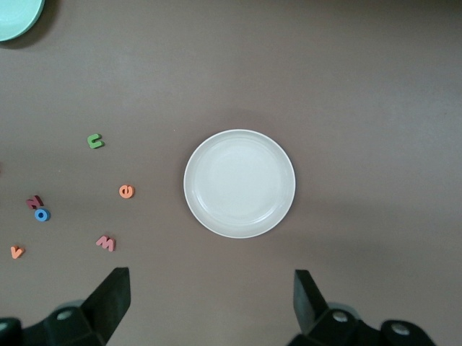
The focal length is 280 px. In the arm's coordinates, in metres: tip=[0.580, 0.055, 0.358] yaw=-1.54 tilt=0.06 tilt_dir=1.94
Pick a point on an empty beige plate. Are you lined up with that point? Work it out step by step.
Empty beige plate: at (240, 182)
Where the gripper would land: (236, 180)
Gap right in the image ≈ 0.008 m
Gap up in the image ≈ -0.004 m
Image right, in the arm's axes = (cos(yaw), sin(yaw)) = (cos(-1.54), sin(-1.54)) = (0.031, -1.000)
Image up, in the arm's axes = (-sin(yaw), cos(yaw)) = (1.000, 0.031)
Move = gap right · image right + gap up · image up = 0.008 · (0.031, -1.000) + (-0.004) · (1.000, 0.031) = (-0.004, -0.008) m
New position = tip + move = (0.580, 0.055) + (-0.004, -0.008) = (0.576, 0.047) m
Distance to move = √((-0.004)² + (-0.008)²) = 0.009 m
Lined up (within 0.02 m)? 0.009 < 0.02, so yes
